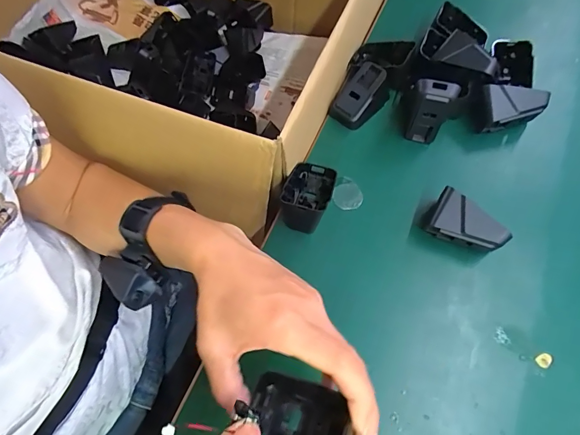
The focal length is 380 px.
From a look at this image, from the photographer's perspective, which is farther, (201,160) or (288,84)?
(288,84)

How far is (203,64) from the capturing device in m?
0.600

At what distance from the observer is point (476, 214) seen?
32.6 centimetres

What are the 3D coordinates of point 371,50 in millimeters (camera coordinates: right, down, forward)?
(97, -198, 450)

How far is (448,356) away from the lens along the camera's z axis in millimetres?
318

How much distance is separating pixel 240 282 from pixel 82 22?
26.24 inches

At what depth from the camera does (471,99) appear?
40.0 centimetres

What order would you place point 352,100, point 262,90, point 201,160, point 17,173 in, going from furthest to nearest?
point 262,90, point 352,100, point 201,160, point 17,173

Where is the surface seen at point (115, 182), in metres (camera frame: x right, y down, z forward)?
(-0.170, -0.034, 0.368)

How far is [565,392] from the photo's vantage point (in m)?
0.307

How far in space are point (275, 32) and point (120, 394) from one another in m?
0.599

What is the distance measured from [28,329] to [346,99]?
374 mm

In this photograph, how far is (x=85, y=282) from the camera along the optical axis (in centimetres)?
38.2

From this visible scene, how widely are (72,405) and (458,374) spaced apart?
352 mm

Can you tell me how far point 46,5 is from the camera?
0.640m

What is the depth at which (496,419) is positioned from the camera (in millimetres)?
298

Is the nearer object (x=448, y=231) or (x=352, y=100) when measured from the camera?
(x=448, y=231)

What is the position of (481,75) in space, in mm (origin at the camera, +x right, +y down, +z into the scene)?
(192, -143, 382)

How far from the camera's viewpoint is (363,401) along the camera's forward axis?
20.9cm

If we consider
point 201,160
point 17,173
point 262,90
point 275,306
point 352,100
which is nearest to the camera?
point 275,306

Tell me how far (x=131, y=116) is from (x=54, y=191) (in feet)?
0.339

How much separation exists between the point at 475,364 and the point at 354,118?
26.1 cm

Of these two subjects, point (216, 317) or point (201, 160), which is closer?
point (216, 317)
